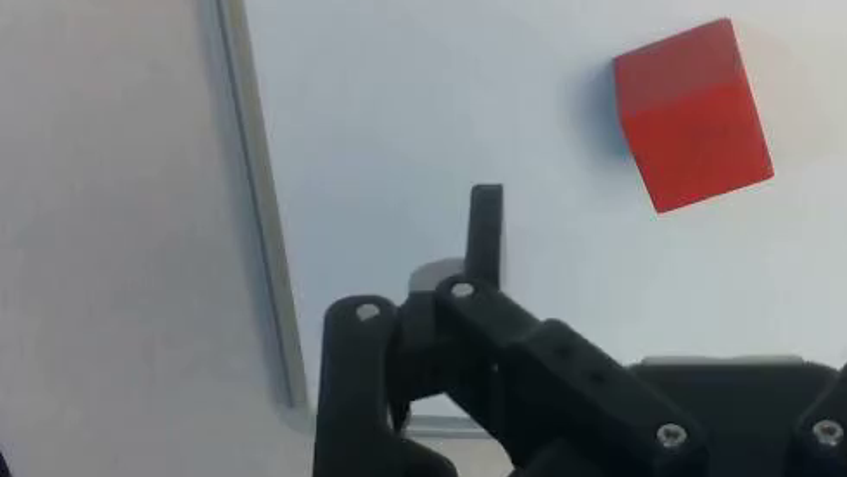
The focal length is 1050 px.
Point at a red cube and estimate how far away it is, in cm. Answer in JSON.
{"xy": [692, 114], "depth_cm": 39.0}
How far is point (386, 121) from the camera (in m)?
0.458
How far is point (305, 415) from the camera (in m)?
0.586
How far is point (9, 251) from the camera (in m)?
0.511
